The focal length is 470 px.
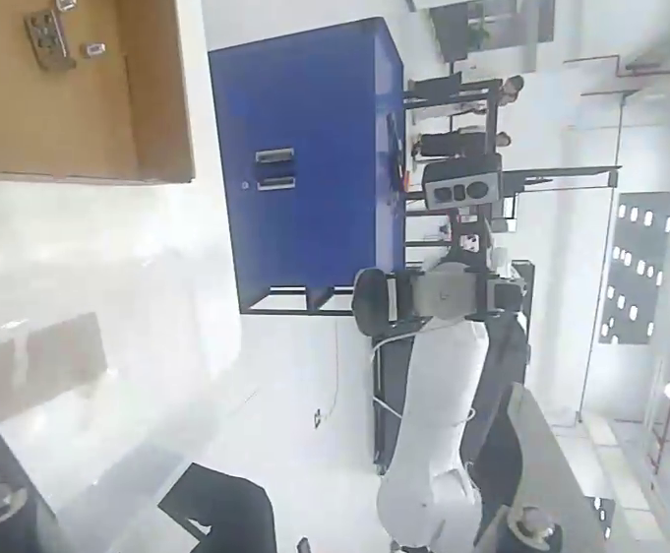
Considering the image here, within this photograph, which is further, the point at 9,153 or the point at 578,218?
the point at 578,218

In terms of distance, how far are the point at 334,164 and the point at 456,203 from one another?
868 millimetres

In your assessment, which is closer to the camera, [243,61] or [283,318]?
[243,61]

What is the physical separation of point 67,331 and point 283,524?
274.2cm

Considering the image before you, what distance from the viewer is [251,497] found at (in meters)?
1.176

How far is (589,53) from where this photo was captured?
22.440ft

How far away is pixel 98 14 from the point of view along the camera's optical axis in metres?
0.468

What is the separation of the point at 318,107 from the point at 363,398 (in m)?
3.857

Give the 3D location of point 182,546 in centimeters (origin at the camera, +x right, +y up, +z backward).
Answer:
(-59.4, -105.7, -164.8)

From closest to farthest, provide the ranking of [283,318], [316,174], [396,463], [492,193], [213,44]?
[492,193] < [396,463] < [316,174] < [213,44] < [283,318]

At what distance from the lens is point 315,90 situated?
1281 millimetres

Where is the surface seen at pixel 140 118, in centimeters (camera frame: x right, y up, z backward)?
(-20.3, 16.5, -50.4)

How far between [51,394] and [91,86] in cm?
29.0

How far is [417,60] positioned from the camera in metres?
6.963

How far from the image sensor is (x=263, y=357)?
2.528 metres

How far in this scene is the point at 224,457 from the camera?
2059 mm

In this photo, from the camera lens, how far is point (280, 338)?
279.2 centimetres

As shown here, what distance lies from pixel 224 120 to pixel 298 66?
24.3 centimetres

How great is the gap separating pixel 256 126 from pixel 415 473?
103.1 centimetres

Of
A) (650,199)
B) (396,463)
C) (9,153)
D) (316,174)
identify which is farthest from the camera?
(650,199)

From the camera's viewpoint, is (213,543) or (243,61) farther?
(243,61)

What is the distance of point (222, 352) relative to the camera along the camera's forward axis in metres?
0.685

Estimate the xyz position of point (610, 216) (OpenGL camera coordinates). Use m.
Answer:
(3.642, 0.759, -6.872)
